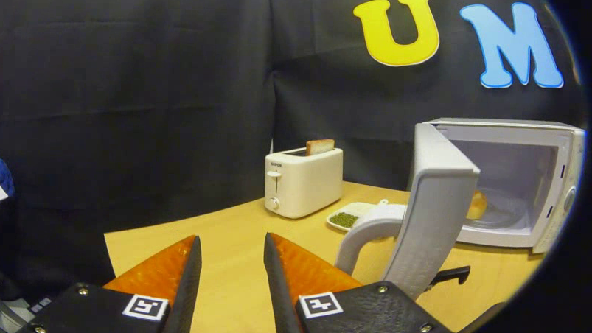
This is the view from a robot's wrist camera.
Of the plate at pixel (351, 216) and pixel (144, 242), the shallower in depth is pixel (144, 242).
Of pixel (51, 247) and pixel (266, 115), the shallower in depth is pixel (51, 247).
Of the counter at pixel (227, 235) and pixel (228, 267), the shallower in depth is pixel (228, 267).
